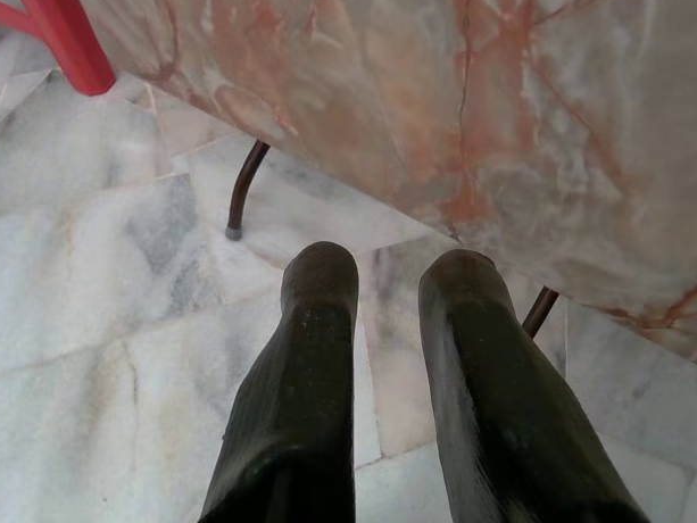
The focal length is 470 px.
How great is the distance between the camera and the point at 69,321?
2.270 ft

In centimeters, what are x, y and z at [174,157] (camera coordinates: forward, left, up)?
(81.9, 31.2, 18.8)

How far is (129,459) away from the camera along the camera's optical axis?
0.616m

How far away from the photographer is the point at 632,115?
0.303m

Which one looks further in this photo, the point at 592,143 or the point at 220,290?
the point at 220,290

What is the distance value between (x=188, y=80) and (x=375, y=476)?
1.853ft

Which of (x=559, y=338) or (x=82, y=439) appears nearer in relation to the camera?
(x=82, y=439)

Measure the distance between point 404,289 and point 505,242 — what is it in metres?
0.279

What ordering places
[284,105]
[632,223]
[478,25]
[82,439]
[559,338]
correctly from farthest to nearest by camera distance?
1. [559,338]
2. [82,439]
3. [284,105]
4. [632,223]
5. [478,25]

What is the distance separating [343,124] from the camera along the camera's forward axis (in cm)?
46.4

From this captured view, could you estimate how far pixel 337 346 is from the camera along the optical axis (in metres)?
0.073

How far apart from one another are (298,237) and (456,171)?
38.1 centimetres

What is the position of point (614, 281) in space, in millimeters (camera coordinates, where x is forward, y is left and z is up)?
(428, -255, -19)

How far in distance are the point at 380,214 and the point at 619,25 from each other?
532mm

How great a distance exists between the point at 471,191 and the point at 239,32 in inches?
10.86

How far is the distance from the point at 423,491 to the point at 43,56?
41.39 inches

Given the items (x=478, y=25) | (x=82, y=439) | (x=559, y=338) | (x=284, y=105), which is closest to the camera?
(x=478, y=25)

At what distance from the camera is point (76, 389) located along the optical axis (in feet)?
2.149

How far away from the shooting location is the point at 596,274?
0.433m

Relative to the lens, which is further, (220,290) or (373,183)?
(220,290)

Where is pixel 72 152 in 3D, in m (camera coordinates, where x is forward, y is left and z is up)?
(0.817, 0.495, 0.195)

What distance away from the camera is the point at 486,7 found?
302 mm

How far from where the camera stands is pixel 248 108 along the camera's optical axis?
0.531 metres
